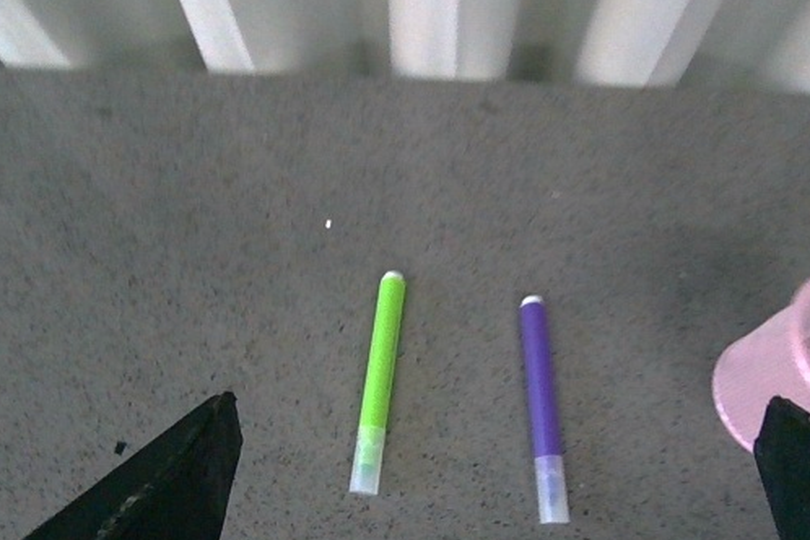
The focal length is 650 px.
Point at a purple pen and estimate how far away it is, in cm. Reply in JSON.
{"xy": [552, 488], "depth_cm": 34.7}
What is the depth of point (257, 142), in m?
0.45
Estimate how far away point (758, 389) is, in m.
0.34
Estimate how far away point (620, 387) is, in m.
0.39
